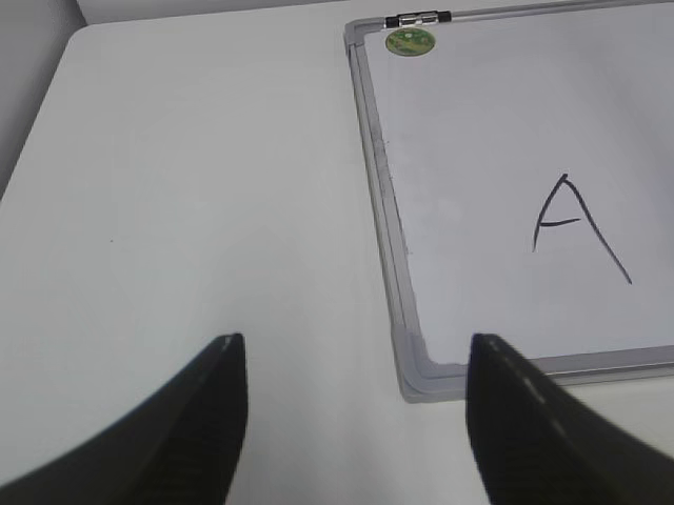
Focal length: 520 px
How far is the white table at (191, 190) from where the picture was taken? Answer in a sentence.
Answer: The distance from the camera to the white table at (191, 190) is 0.472 m.
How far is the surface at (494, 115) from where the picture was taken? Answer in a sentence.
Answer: The distance from the camera to the surface at (494, 115) is 0.501 m.
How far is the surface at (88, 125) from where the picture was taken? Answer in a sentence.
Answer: The distance from the camera to the surface at (88, 125) is 0.539 m.
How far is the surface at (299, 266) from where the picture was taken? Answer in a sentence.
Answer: The distance from the camera to the surface at (299, 266) is 0.412 m.
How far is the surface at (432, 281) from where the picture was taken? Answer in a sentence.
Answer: The distance from the camera to the surface at (432, 281) is 0.389 m.
